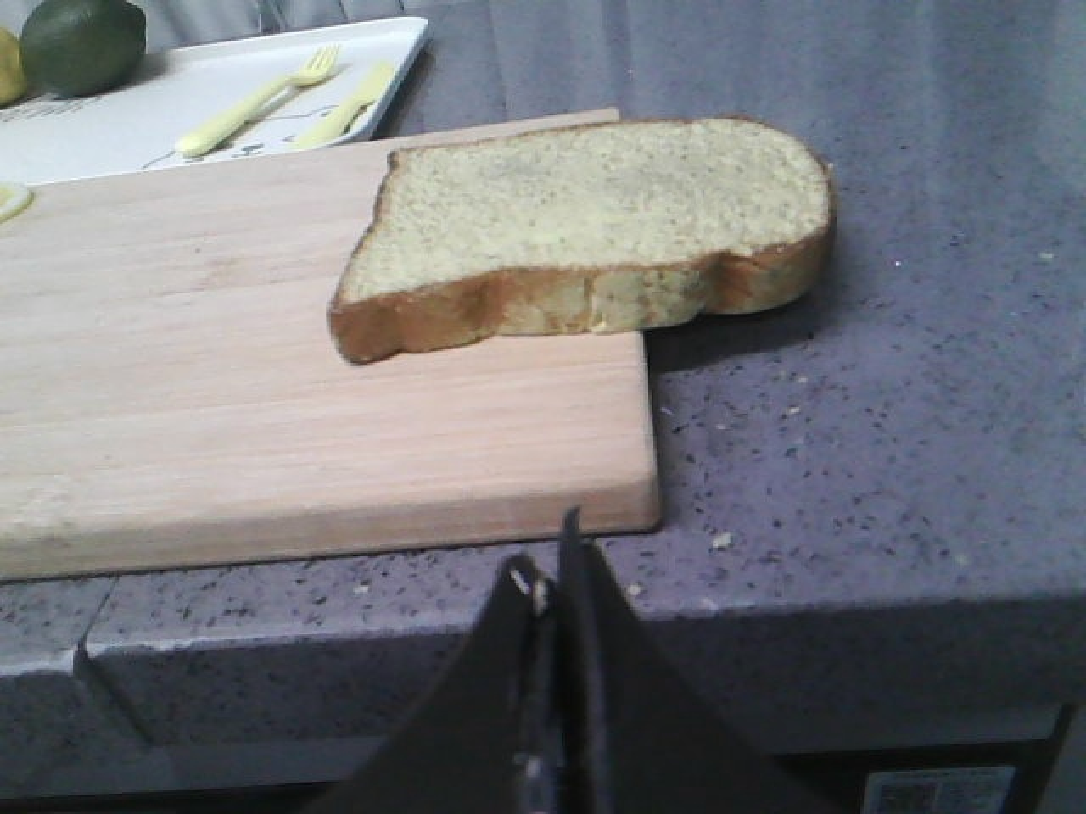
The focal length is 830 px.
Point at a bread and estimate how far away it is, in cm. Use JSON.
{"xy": [586, 221], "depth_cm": 24.2}
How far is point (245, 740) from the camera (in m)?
0.191
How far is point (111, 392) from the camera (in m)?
0.236
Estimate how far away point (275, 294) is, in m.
0.270
